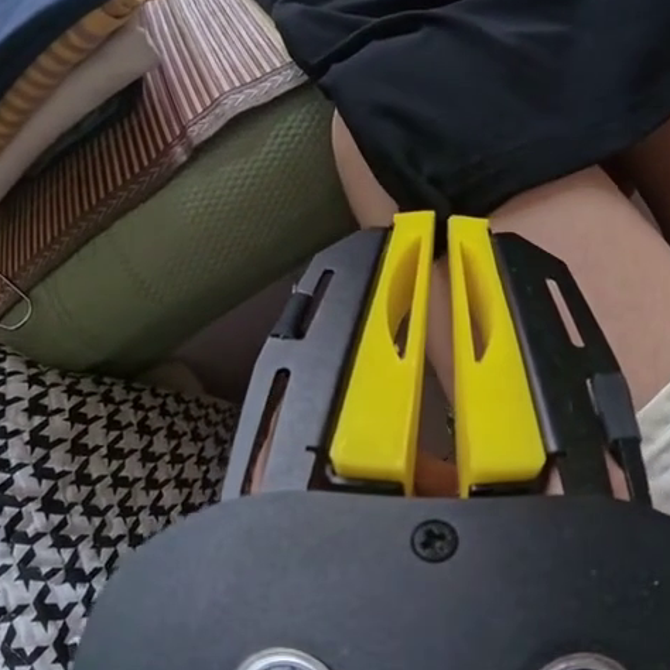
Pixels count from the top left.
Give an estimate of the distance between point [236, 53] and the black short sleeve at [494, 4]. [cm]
30.3
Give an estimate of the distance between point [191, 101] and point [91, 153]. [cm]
16.5
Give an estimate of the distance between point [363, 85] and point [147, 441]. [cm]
45.4
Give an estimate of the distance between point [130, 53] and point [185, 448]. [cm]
46.9
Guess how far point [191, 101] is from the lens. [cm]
38.5
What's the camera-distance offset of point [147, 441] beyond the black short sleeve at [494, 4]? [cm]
26.4
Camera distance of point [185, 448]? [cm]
52.4
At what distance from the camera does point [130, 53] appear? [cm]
33.6
